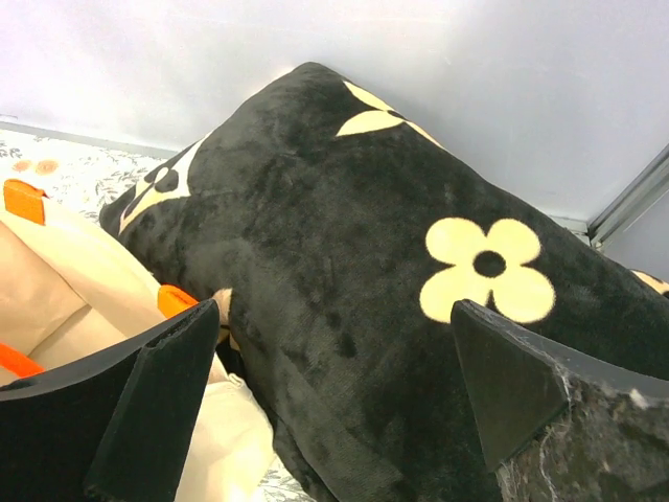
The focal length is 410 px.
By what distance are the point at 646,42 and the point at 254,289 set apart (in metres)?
0.500

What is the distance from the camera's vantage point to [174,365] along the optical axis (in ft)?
0.378

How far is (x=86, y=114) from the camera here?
2.255 ft

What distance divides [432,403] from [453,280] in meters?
0.090

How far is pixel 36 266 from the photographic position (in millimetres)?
431

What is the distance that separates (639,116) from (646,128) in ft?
0.080

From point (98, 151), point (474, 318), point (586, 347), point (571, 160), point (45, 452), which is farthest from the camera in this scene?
point (98, 151)

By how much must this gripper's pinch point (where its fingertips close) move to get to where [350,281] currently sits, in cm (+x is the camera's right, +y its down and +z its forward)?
(1.0, 0.2, 17.3)

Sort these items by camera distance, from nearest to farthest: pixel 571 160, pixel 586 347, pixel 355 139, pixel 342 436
pixel 586 347 → pixel 342 436 → pixel 355 139 → pixel 571 160

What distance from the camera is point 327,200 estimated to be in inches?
13.82

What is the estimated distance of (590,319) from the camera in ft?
0.978

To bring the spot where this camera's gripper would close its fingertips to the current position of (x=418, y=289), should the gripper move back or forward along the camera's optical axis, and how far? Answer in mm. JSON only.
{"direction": "forward", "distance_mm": 161}

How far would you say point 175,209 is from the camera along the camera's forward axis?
0.402 metres

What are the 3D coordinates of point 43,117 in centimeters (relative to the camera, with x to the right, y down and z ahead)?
(-52.1, -24.4, 71.4)

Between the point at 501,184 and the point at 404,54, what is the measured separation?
10.65 inches

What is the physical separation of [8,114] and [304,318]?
74.8cm

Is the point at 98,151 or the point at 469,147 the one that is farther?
the point at 98,151

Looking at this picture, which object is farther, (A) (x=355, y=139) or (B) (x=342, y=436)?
(A) (x=355, y=139)

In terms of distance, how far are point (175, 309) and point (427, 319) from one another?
0.181 metres

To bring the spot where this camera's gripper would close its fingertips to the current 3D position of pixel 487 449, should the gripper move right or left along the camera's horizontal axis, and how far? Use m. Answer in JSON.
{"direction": "right", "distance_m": 0.043}

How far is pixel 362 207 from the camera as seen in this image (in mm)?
344

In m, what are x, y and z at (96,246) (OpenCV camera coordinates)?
(-0.203, -0.008, 0.342)

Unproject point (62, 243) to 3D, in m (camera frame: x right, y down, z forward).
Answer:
(-0.247, -0.011, 0.363)

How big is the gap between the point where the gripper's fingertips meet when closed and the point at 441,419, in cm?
18.4

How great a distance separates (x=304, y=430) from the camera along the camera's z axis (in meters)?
0.352

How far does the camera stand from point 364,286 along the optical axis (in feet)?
1.046

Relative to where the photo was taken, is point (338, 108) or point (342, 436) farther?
point (338, 108)
